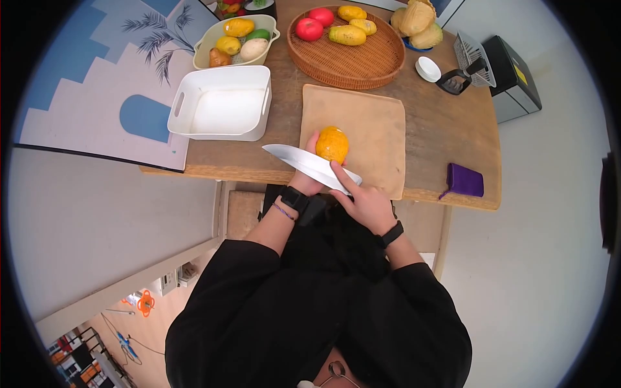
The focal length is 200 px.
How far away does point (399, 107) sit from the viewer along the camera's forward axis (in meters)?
0.448

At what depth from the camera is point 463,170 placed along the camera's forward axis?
45.9cm

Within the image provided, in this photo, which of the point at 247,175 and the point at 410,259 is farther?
the point at 247,175

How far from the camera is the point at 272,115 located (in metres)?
0.463

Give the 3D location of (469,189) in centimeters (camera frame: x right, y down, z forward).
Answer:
(46.7, -4.1, 45.7)

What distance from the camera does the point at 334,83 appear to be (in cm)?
44.7

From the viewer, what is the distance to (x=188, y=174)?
45.7 cm

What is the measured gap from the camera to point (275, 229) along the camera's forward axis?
373 mm

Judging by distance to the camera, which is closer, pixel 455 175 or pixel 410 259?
pixel 410 259

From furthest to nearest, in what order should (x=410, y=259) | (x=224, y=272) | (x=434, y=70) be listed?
(x=434, y=70) > (x=410, y=259) > (x=224, y=272)

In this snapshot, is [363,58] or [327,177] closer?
[327,177]

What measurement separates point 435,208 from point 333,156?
1.314 meters

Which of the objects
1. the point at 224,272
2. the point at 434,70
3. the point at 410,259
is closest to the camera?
the point at 224,272

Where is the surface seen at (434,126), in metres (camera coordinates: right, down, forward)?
(0.366, -0.231, 0.483)

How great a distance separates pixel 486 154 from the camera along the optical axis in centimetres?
49.4

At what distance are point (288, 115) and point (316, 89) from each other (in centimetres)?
10.0

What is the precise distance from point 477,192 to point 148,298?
1480 mm

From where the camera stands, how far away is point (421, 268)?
37.0 centimetres

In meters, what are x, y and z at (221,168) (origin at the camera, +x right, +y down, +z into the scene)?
(-0.232, -0.090, 0.461)

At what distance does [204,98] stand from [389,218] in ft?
1.849

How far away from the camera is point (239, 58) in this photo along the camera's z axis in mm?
450

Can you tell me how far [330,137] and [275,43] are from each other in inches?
15.99

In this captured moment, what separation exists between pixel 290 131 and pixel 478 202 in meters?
0.643
